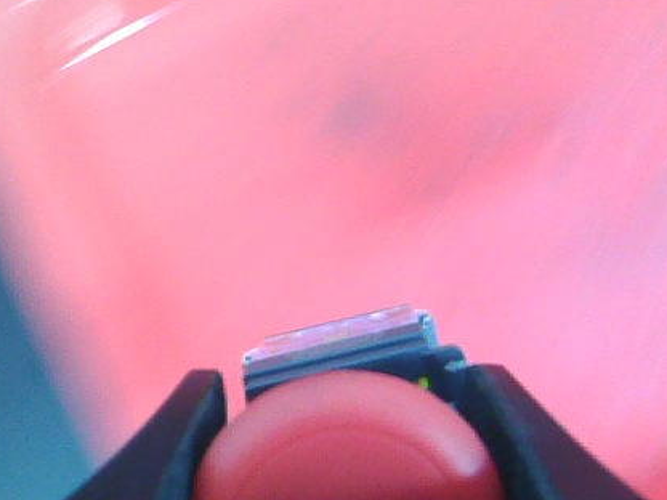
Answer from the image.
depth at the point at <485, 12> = 11.0 inches
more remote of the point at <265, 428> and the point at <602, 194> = The point at <602, 194>
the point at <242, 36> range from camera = 11.1 inches
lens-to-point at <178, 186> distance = 10.9 inches
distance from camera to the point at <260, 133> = 10.9 inches
